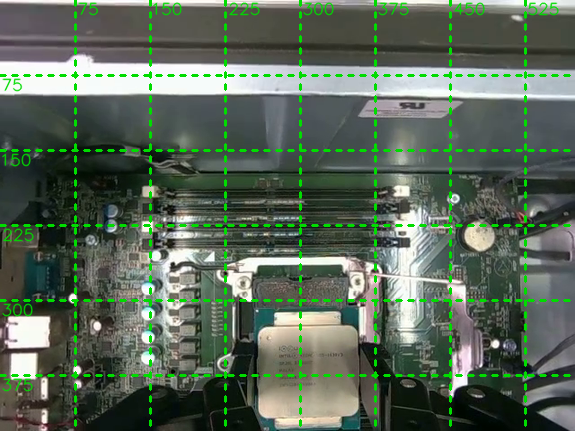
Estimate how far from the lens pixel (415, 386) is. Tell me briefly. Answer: About 11.1 centimetres from the camera.
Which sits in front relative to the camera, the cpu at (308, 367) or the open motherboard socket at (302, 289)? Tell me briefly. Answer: Closer: the cpu
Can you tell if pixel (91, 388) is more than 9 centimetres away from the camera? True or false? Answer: true
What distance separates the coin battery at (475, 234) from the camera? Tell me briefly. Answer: The coin battery at (475, 234) sits about 22.4 centimetres away.
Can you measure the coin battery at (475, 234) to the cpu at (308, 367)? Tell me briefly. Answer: My estimate is 14.3 centimetres.
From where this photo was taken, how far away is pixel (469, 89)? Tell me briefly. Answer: Maybe 7.8 centimetres.
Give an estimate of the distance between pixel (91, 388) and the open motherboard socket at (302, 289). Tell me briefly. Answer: 14.2 centimetres or so.
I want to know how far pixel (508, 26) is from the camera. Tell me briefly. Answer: Estimated at 7.7 centimetres.
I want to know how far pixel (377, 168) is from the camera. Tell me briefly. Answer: Looks like 22.1 centimetres.
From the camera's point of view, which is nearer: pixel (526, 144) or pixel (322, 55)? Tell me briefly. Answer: It looks like pixel (322, 55) is nearer.
